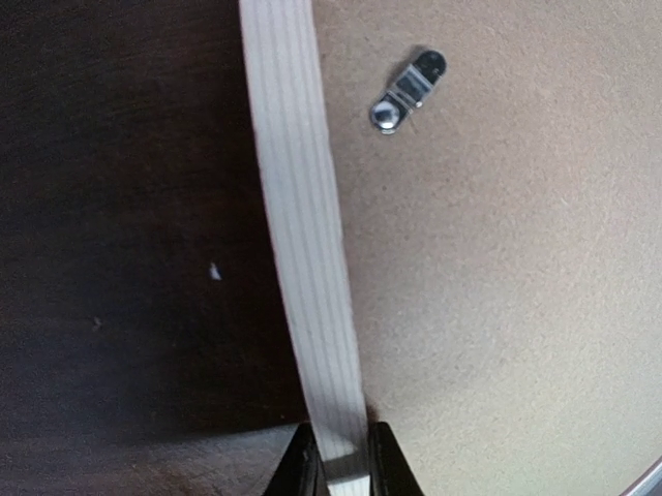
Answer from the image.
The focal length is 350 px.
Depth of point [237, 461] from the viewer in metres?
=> About 0.100 meters.
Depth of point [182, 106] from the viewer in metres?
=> About 0.073 meters.
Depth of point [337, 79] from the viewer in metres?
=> About 0.076 meters.
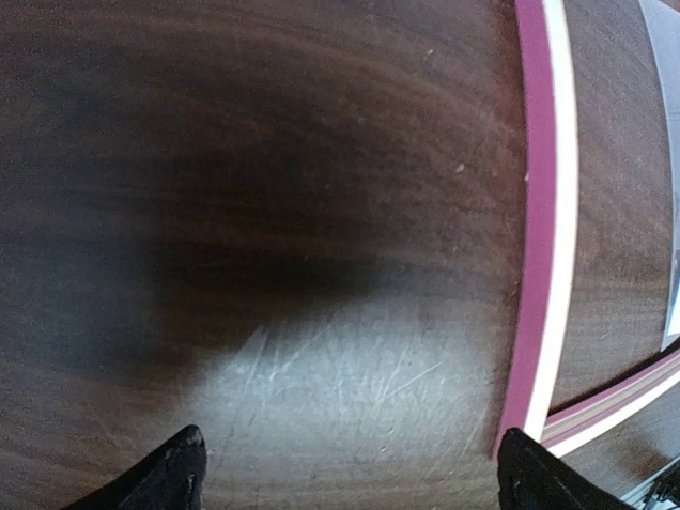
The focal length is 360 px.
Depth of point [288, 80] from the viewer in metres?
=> About 0.114 meters.
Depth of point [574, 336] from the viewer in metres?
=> About 0.177 meters.
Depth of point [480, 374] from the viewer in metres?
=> About 0.159 meters.
